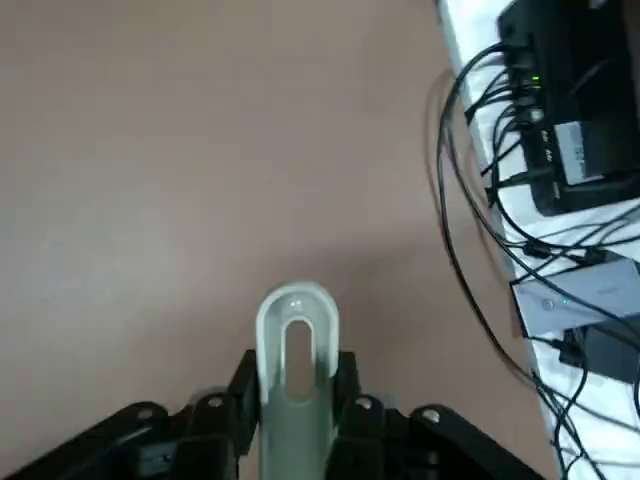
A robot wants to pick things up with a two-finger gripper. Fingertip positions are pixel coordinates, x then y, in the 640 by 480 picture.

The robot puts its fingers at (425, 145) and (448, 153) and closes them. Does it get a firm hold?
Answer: No

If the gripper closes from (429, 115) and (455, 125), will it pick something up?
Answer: Yes

